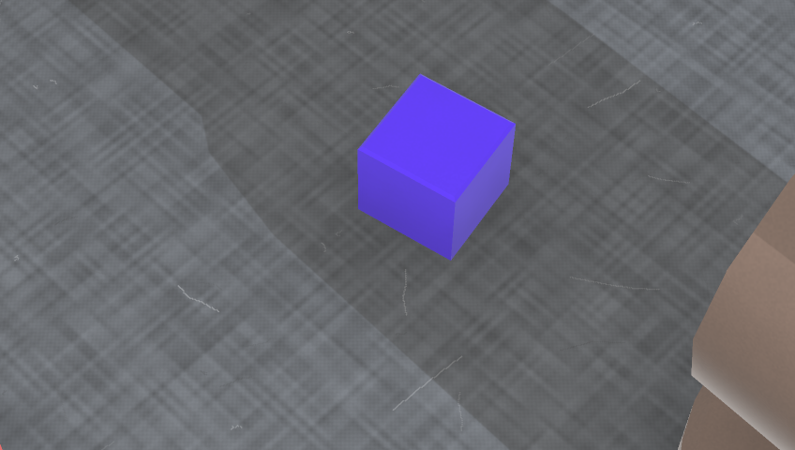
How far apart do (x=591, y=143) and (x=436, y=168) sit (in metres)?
0.067

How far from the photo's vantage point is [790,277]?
345 mm

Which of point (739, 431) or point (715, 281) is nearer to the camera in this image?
point (739, 431)

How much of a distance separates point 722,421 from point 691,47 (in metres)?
0.153

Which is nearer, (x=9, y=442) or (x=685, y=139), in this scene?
(x=9, y=442)

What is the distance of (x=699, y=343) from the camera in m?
0.368

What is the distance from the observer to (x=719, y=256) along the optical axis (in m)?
0.509

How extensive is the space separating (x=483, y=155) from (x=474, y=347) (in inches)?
2.13

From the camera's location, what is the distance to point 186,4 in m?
0.557

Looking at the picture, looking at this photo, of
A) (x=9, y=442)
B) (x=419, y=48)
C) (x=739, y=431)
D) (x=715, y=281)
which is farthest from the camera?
(x=419, y=48)

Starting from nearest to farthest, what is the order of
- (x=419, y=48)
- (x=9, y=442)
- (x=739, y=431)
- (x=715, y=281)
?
1. (x=739, y=431)
2. (x=9, y=442)
3. (x=715, y=281)
4. (x=419, y=48)

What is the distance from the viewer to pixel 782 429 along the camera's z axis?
36.8cm

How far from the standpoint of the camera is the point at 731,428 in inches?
17.30

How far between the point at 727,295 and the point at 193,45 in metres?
0.243

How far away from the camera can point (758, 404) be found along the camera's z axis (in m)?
0.368

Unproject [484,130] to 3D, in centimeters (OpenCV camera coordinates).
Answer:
(2.4, -2.7, 49.2)

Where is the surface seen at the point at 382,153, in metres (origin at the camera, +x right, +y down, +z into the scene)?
(-0.004, -0.020, 0.487)

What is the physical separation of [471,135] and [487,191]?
0.020 meters

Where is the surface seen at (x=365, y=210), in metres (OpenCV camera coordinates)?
(-0.010, -0.004, 0.513)

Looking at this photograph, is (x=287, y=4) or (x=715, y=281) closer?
(x=715, y=281)

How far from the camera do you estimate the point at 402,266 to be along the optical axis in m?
0.505

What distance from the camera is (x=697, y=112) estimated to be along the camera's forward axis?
53.7cm

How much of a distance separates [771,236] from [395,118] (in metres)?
0.168
